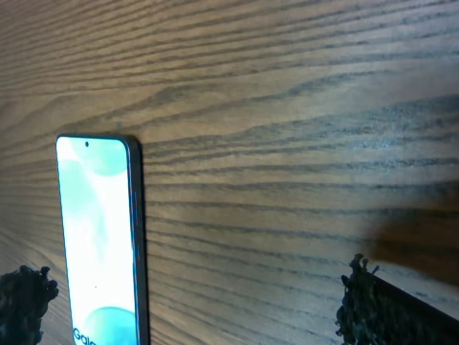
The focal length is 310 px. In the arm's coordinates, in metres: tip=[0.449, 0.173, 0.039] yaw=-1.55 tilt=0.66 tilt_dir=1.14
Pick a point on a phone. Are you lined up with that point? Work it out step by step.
Phone: pixel (98, 159)
Spot straight below the gripper: (260, 238)
Error right in the picture ≈ -0.094 m
Error up in the picture ≈ 0.028 m
Picture right, in the arm's axes = (cos(yaw), sin(yaw)) = (cos(-1.55), sin(-1.55)) = (0.021, -1.000)
Picture up, in the arm's axes = (-sin(yaw), cos(yaw)) = (1.000, 0.021)
Move = error right × picture right + error up × picture up = -0.094 × (0.021, -1.000) + 0.028 × (1.000, 0.021) = (0.026, 0.095) m
New position = tip + move = (0.449, 0.173) + (0.026, 0.095) = (0.475, 0.268) m
Length of the move = √(0.026² + 0.095²) = 0.098 m
Lined up (within 0.02 m)? 0.098 ≥ 0.02, so no
